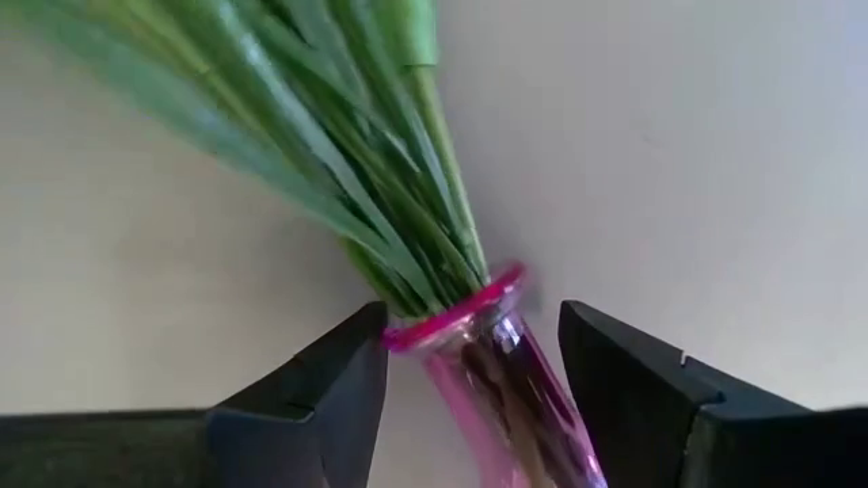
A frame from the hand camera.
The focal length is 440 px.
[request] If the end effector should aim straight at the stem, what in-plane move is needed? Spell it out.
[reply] left: two centimetres and up: six centimetres
